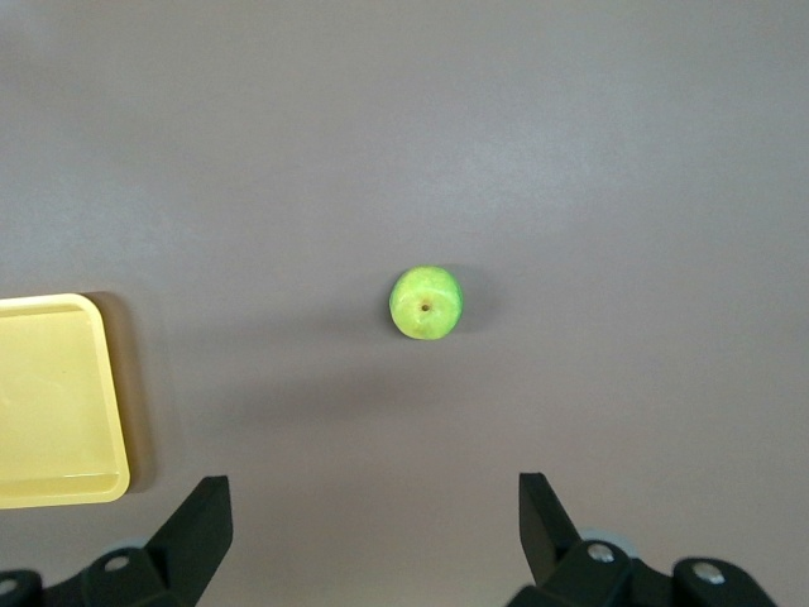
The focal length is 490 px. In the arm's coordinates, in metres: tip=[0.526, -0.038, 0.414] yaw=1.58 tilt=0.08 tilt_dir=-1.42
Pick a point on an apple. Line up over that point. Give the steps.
Apple: at (427, 301)
Where the gripper would land: (422, 319)
Gap right in the picture ≈ 0.006 m
Gap up in the picture ≈ 0.018 m
Picture right, in the arm's axes = (cos(yaw), sin(yaw)) = (cos(1.58), sin(1.58)) = (-0.009, 1.000)
Picture up, in the arm's axes = (-sin(yaw), cos(yaw)) = (-1.000, -0.009)
Move = gap right · picture right + gap up · picture up = 0.006 · (-0.009, 1.000) + 0.018 · (-1.000, -0.009) = (-0.018, 0.006) m
Goal = tip + move = (0.526, -0.038) + (-0.018, 0.006) = (0.508, -0.032) m
Length of the move = √((-0.018)² + 0.006²) = 0.019 m
Already lined up (within 0.02 m)? 0.019 < 0.02, so yes
